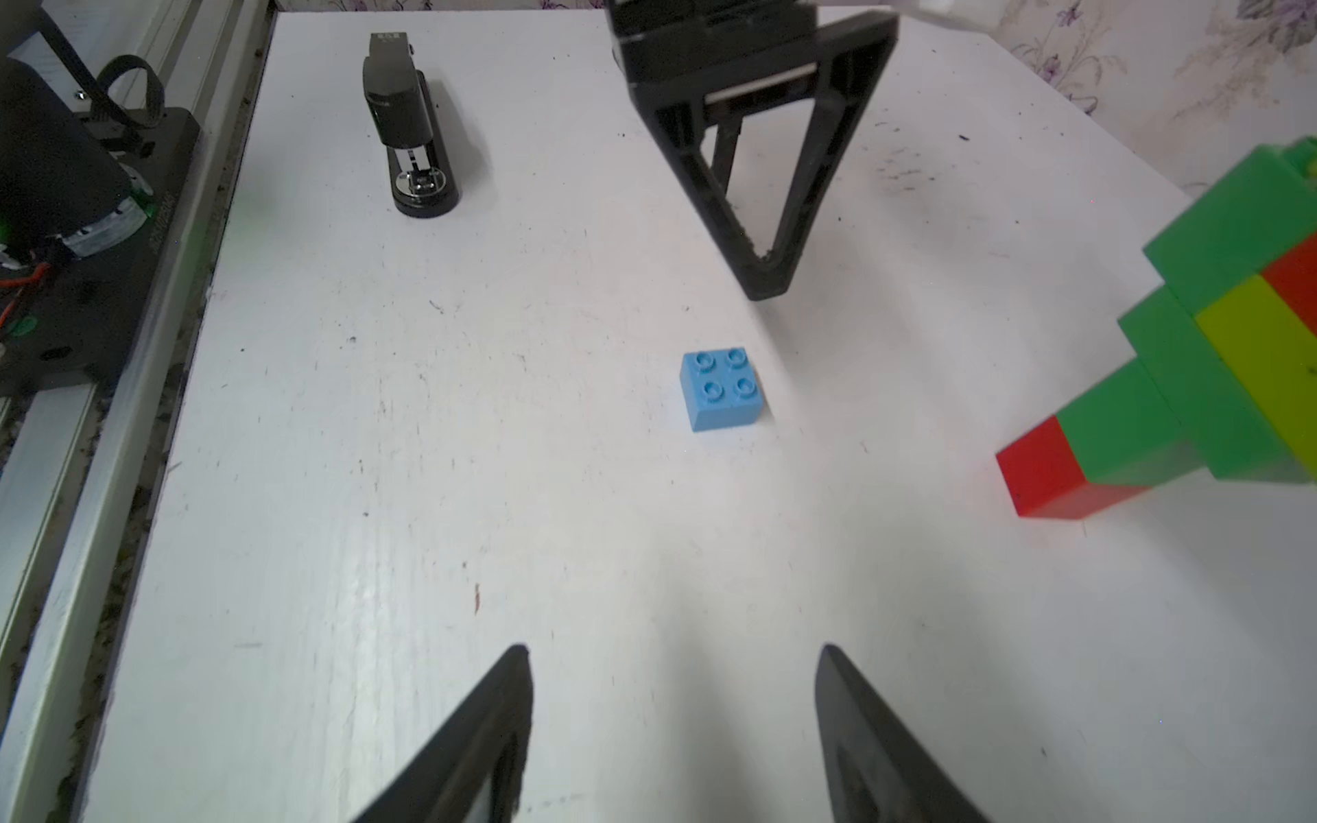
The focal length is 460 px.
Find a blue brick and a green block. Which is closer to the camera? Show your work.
Blue brick: pixel (723, 387), depth ~ 22.0 cm
Green block: pixel (1211, 370), depth ~ 15.1 cm
Depths: 15.1 < 22.0
Answer: green block
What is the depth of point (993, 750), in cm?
17.0
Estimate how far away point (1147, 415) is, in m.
0.17
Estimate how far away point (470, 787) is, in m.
0.07
